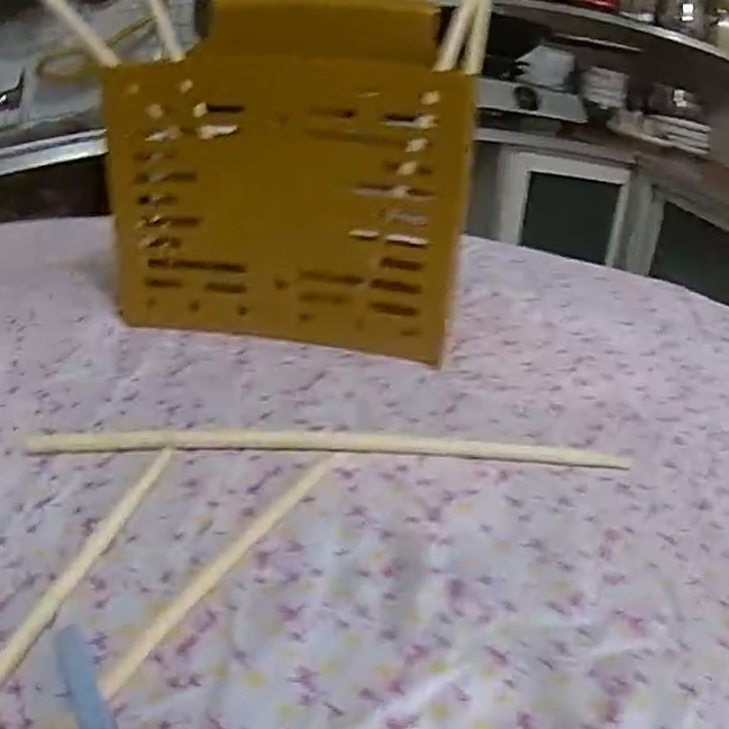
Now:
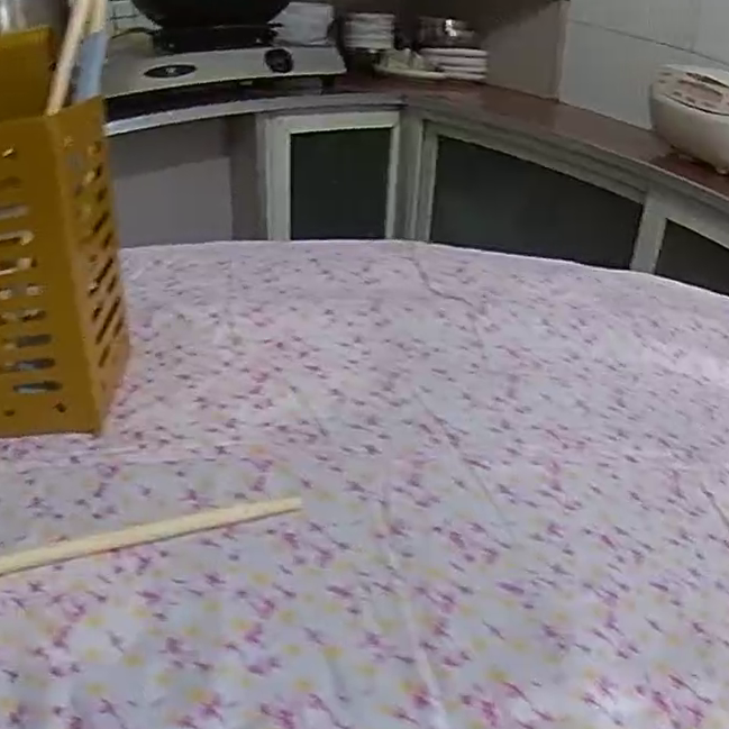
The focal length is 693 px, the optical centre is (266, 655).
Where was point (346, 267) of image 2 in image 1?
[630, 293]
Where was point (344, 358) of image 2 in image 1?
[644, 364]
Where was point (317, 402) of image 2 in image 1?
[628, 392]
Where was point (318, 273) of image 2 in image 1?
[606, 291]
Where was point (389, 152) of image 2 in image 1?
[616, 207]
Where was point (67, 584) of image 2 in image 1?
[433, 474]
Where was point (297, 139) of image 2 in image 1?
[535, 177]
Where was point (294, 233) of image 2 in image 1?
hidden
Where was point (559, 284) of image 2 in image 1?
out of view
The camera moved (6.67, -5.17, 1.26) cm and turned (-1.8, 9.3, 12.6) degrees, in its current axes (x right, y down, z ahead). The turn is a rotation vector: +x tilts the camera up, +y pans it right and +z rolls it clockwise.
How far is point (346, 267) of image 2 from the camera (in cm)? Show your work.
In image 1: (630, 293)
Lens distortion: too large to triangulate
Depth ≈ 35.1 cm
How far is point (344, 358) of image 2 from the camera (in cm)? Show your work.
In image 1: (644, 364)
Lens distortion: too large to triangulate
Depth ≈ 28.8 cm
